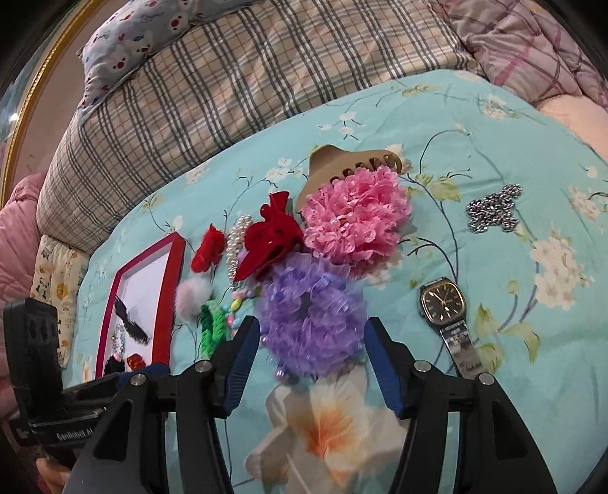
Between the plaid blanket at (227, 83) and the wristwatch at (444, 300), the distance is 50 cm.
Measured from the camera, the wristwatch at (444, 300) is 13 cm away.
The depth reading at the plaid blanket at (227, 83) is 35 cm.
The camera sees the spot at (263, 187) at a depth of 29 cm.
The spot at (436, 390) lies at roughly 6 cm from the camera.
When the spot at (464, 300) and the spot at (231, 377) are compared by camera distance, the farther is the spot at (464, 300).
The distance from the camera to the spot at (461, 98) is 22 cm.
